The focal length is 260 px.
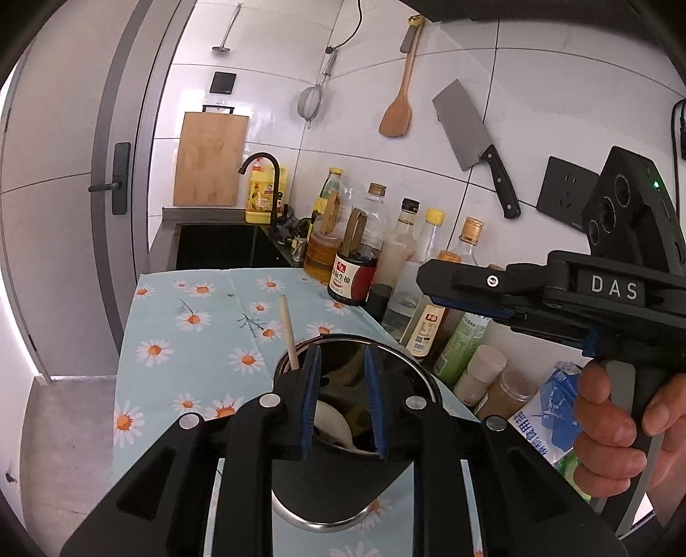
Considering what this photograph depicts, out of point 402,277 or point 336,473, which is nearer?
point 336,473

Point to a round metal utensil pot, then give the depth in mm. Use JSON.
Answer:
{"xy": [413, 367], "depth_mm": 181}

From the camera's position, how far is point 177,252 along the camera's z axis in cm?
60.7

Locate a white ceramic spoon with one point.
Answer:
[332, 421]

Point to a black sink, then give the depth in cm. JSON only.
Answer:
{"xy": [223, 246], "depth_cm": 92.1}

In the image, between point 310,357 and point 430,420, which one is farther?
point 310,357

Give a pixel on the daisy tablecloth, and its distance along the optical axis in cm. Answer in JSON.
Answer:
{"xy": [193, 342], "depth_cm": 35.0}

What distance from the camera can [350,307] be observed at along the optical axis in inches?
22.05

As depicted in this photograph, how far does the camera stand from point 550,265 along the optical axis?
7.6 centimetres

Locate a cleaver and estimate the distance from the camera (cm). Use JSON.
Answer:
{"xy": [471, 137], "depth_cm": 36.5}

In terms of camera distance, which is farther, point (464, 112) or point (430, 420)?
point (464, 112)

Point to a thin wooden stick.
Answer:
(288, 332)

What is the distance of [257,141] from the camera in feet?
2.867

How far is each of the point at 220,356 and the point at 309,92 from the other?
0.917m

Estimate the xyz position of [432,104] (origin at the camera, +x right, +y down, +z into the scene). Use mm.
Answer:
(181, -378, 433)

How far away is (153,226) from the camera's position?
2.688ft

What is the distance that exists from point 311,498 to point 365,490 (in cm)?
4.5

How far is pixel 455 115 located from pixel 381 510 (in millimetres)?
600

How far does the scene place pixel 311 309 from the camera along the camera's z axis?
519 millimetres

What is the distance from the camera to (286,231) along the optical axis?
2.814ft

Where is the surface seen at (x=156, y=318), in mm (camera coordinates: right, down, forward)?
(-323, 53, 367)

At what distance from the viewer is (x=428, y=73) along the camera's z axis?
1.376 feet

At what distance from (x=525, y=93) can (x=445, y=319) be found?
0.411m
